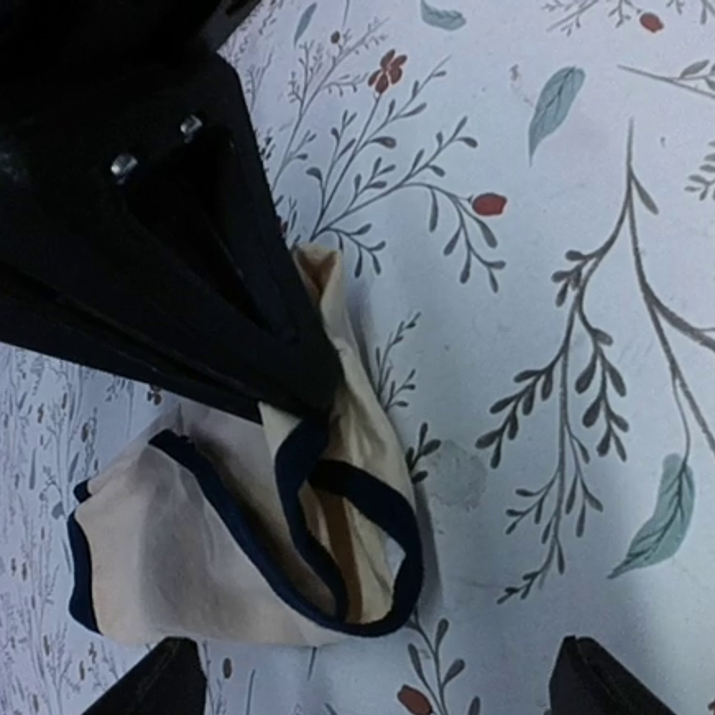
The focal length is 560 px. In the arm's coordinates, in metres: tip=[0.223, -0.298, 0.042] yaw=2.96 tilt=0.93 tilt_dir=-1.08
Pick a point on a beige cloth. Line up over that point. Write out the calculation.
Beige cloth: pixel (171, 571)
Spot straight below the gripper: (483, 633)
Gap right in the picture ≈ -0.124 m
Gap up in the picture ≈ 0.006 m
Picture right, in the arm's axes = (cos(yaw), sin(yaw)) = (cos(2.96), sin(2.96)) = (-0.984, 0.181)
Picture up, in the arm's axes = (-sin(yaw), cos(yaw)) = (-0.181, -0.984)
Move = gap right * picture right + gap up * picture up = -0.124 * (-0.984, 0.181) + 0.006 * (-0.181, -0.984) = (0.121, -0.028) m
New position = tip + move = (0.223, -0.298) + (0.121, -0.028) = (0.344, -0.326) m
Distance to move = sqrt(0.121^2 + (-0.028)^2) = 0.124 m
Lined up already (within 0.02 m)? 0.124 >= 0.02, so no
